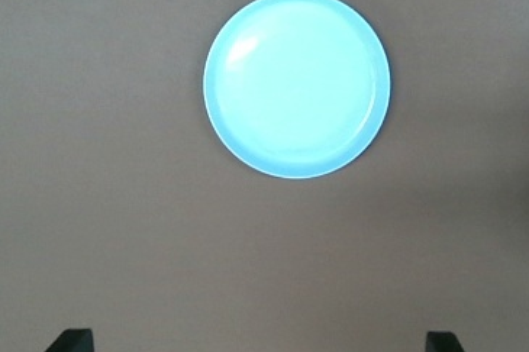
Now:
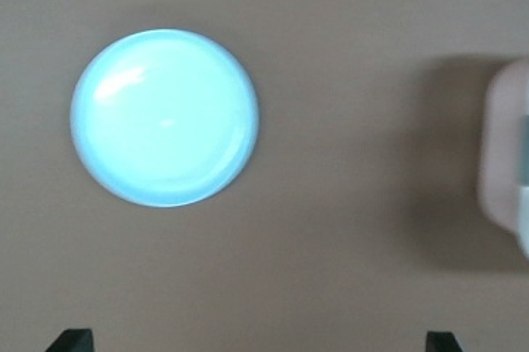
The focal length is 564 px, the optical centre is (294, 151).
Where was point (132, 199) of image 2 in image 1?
[260, 168]
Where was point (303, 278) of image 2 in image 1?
[434, 261]
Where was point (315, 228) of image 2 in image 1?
[450, 208]
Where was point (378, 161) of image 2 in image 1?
[526, 138]
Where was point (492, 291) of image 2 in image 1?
out of view
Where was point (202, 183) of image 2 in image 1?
[331, 155]
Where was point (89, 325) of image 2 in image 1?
[212, 292]
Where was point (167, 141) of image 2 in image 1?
[297, 109]
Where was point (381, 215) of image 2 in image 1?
[526, 198]
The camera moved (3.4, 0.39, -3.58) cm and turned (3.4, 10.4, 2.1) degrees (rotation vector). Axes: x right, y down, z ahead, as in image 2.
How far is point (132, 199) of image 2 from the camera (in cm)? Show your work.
Same point in image 1: (260, 168)
Lens distortion: small
Without the rotation = (260, 168) rotated by (-3.4, -10.4, -2.1) degrees = (156, 206)
Shift in x = 156 - 132 = 24 px
Pixels from centre = 156 - 294 = -138 px
Depth = (focal length * move right - pixels from centre * move ahead) / shift = (564 * 3.4 - (-138) * (-3.58)) / 24 = (1917.6 - 494.04) / 24 = 1423.56 / 24 = 59.3 cm
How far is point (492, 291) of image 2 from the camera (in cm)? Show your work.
Same point in image 1: out of view, so can't triangulate
Estimated depth ~ 68.3 cm
